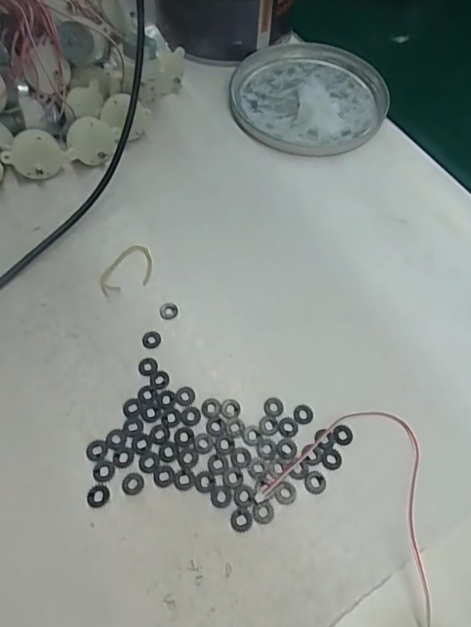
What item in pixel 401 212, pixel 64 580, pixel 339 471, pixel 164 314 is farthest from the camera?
pixel 401 212

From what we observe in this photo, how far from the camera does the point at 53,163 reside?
0.330 meters

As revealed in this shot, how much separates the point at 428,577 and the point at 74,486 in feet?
0.568

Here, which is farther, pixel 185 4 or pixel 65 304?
pixel 185 4

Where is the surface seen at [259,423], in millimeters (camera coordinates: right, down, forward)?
(13, 58, 263)

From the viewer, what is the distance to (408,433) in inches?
10.37

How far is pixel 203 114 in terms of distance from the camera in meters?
0.374

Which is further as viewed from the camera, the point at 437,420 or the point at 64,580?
the point at 437,420

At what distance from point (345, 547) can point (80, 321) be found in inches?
7.32

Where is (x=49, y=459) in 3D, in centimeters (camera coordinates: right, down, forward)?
(-9.3, 7.3, 25.1)

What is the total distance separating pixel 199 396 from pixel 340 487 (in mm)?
86

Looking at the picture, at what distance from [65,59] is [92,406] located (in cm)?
23.9

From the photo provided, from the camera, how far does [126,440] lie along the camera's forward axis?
0.847 ft

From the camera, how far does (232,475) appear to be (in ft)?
0.827

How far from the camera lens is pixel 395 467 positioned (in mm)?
255

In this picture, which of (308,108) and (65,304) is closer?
(65,304)

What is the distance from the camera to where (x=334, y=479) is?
0.252m

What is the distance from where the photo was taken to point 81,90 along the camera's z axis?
1.107ft

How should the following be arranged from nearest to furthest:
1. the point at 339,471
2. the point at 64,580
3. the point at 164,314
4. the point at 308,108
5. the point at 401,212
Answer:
the point at 64,580 → the point at 339,471 → the point at 164,314 → the point at 401,212 → the point at 308,108

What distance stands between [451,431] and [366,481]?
0.057m

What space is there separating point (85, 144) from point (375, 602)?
1.032 feet

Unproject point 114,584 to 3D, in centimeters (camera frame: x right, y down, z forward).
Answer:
(-5.4, 12.0, 22.7)

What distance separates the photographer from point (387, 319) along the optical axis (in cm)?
29.8
